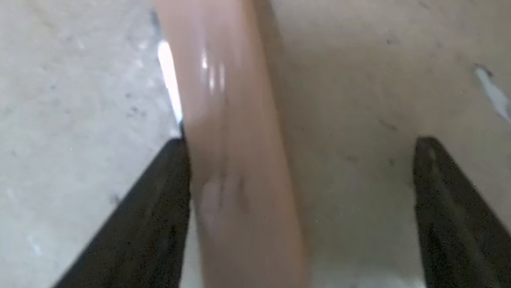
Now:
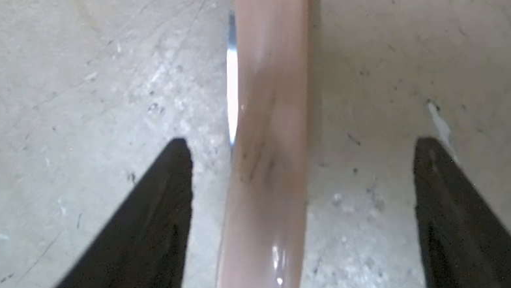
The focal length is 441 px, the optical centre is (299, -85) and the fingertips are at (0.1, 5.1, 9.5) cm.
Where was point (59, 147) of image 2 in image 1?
[22, 174]
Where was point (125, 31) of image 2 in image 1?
[86, 23]
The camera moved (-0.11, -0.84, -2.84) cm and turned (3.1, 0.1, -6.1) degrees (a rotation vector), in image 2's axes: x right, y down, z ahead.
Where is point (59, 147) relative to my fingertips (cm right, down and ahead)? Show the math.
Match in image 1: (22, 174)
Lens distortion: small
Corrected for the turn = (22, 174) rotated by (-3.1, -0.1, 6.1) degrees = (-16, 175)
Parallax in x = -16 - 59 = -75 px
Pixels from centre = -16 - 299 = -315 px
Depth = (focal length * move right - pixels from centre * move ahead) / parallax = (441 * (-0.11) - (-315) * (-2.84)) / (-75) = (-48.51 - 894.6) / (-75) = -943.11 / (-75) = 12.6 cm
Right of the camera ~ -6.9 cm
Down from the camera ~ 6.2 cm
Offset = (right, down, depth) - fingertips = (-6.9, 6.2, 12.6) - (0.1, 5.1, 9.5) = (-7.0, 1.1, 3.1) cm
Between the fingers? no
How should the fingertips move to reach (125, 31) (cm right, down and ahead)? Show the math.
Match in image 1: (86, 23)
Lens distortion: small
Corrected for the turn = (86, 23) rotated by (-3.1, -0.1, 6.1) degrees = (70, 25)
Parallax in x = 70 - 125 = -55 px
Pixels from centre = 70 - 299 = -229 px
Depth = (focal length * move right - pixels from centre * move ahead) / parallax = (441 * (-0.11) - (-229) * (-2.84)) / (-55) = (-48.51 - 650.36) / (-55) = -698.87 / (-55) = 12.7 cm
Right of the camera ~ -5.0 cm
Down from the camera ~ 3.1 cm
Offset = (right, down, depth) - fingertips = (-5.0, 3.1, 12.7) - (0.1, 5.1, 9.5) = (-5.1, -2.0, 3.2) cm
Between the fingers? no
